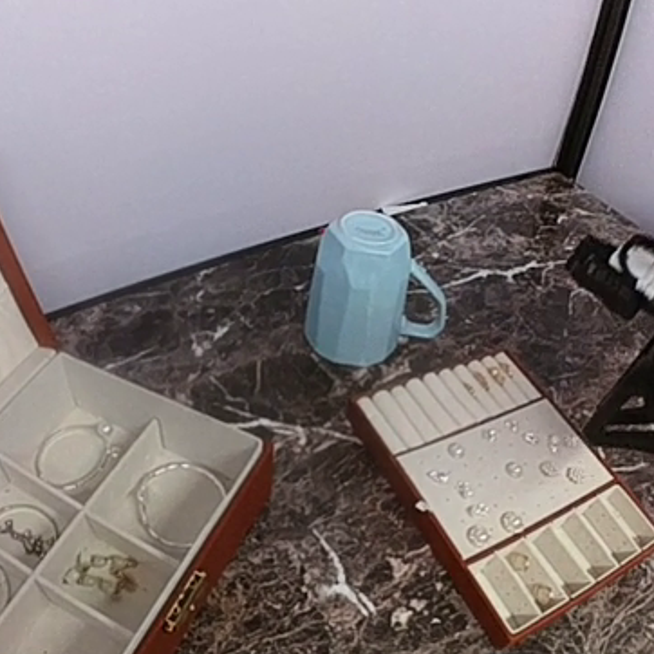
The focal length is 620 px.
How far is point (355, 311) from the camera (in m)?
0.477
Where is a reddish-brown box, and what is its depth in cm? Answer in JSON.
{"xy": [228, 532], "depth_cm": 35.4}
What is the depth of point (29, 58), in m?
0.402
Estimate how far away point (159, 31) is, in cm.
44.8
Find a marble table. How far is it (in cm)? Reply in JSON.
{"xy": [340, 631], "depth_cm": 35.5}
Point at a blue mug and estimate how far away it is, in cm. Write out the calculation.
Location: (364, 288)
Edge pixels: (305, 315), (418, 262)
Size in pixels = sqrt((418 - 305)^2 + (315 - 262)^2) = 125 px
Actual size: about 10.2 cm
Distance = focal length * actual size / size in pixels = 620 * 10.2 / 125 = 50.6 cm
